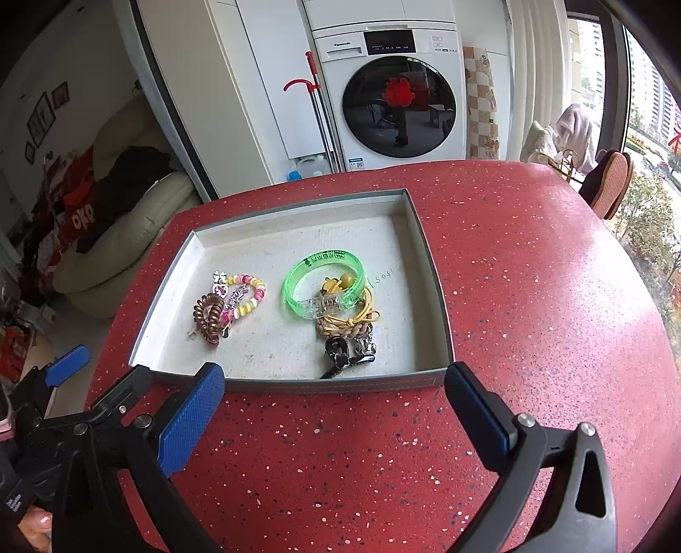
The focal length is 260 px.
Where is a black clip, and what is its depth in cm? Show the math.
Pixel: (336, 348)
Edges: (335, 336), (347, 366)
Size in pixels = sqrt((347 - 335)**2 + (366 - 336)**2) = 32 px
Real size ~ 2.4 cm
Depth = focal length * real size / size in pixels = 260 * 2.4 / 32 = 19.5 cm
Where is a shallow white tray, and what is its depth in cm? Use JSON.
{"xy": [270, 350], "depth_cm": 21.8}
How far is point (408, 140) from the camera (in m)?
1.008
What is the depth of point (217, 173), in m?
0.908
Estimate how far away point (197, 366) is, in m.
0.222
